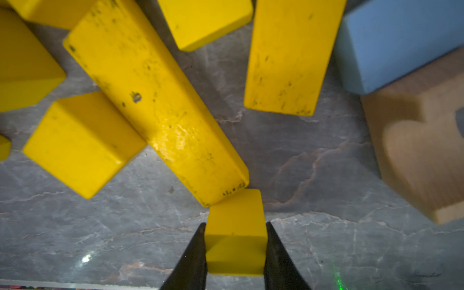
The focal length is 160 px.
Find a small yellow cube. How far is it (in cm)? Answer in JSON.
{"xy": [235, 210], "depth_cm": 8.9}
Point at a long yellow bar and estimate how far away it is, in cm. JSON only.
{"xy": [155, 100], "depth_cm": 6.8}
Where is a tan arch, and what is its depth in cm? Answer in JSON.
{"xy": [422, 140], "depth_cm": 7.4}
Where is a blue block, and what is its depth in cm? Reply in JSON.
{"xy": [401, 38], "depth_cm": 5.7}
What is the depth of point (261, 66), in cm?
6.1
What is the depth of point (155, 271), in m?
0.138
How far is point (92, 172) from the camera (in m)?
0.066
